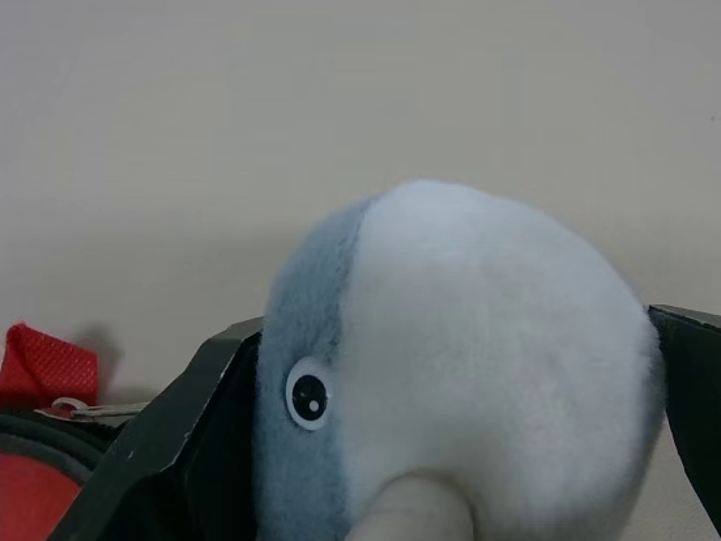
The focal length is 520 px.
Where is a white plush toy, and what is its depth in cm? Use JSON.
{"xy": [457, 352], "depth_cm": 7.1}
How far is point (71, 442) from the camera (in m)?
0.102
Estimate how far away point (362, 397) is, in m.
0.071
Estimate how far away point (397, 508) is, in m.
0.060
